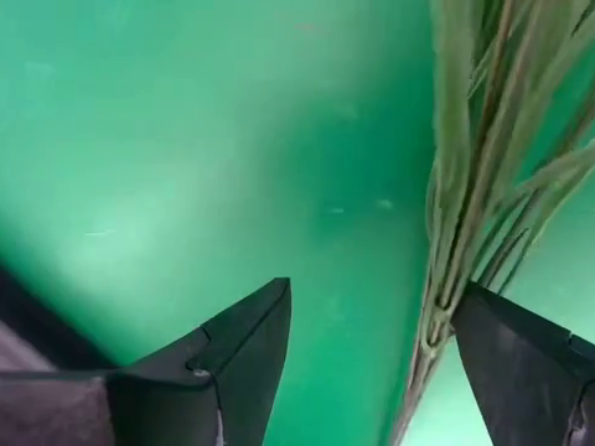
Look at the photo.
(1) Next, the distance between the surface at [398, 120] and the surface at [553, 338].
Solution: about 6.2 centimeters
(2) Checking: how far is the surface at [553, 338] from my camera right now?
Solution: about 6.5 centimeters
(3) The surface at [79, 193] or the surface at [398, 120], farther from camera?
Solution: the surface at [79, 193]
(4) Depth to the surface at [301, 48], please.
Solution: about 10.2 centimeters
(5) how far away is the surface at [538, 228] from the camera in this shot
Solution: about 10.3 centimeters
